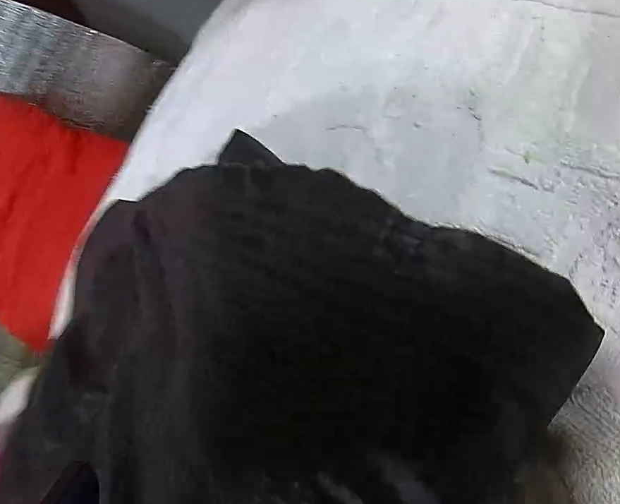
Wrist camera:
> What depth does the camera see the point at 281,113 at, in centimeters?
Roughly 22.1 cm.
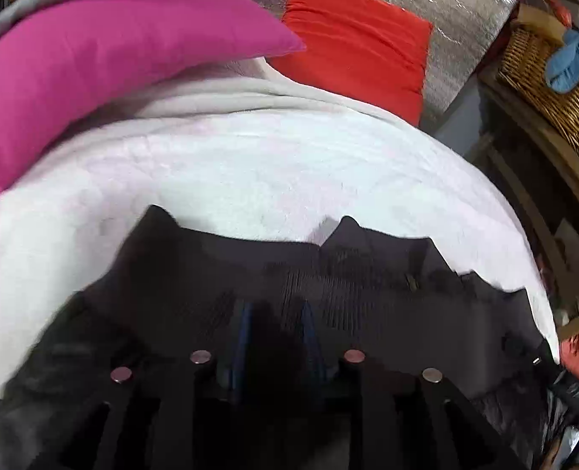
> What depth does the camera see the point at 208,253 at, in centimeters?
Roughly 14.7 cm.
